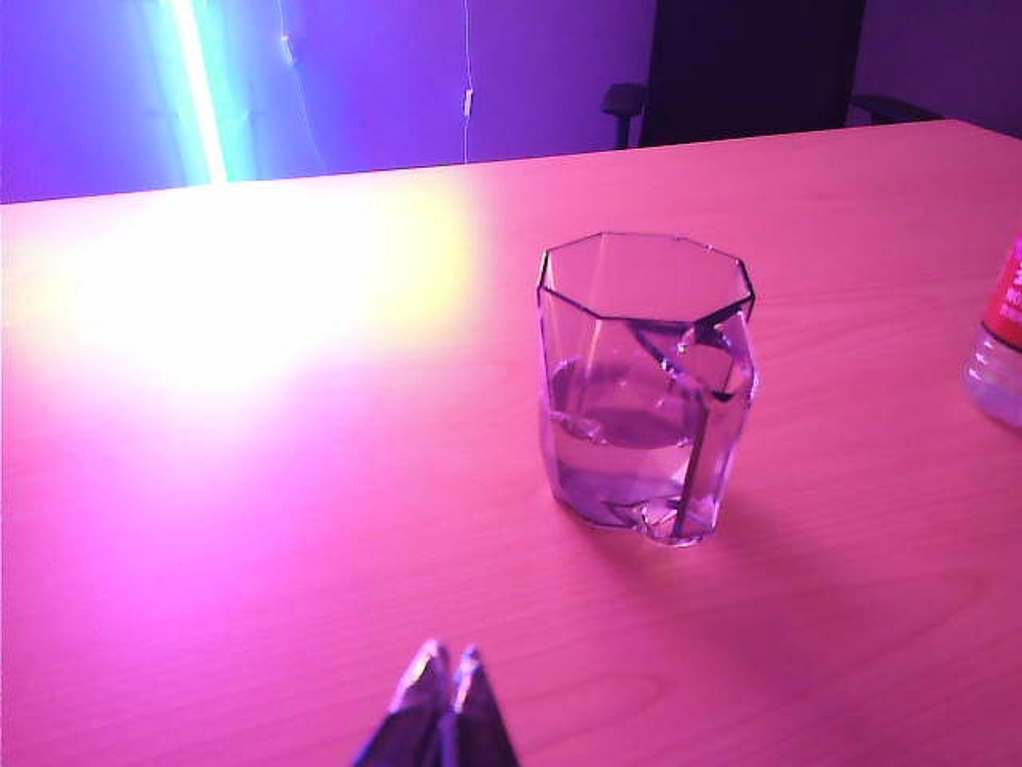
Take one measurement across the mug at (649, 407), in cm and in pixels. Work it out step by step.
Physical size ≈ 12.5 cm
Edges: (645, 234), (653, 541)
Size in pixels = sqrt((653 - 645)^2 + (541 - 234)^2) = 307 px
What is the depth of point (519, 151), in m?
1.921
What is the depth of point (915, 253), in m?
0.553
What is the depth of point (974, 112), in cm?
169.7
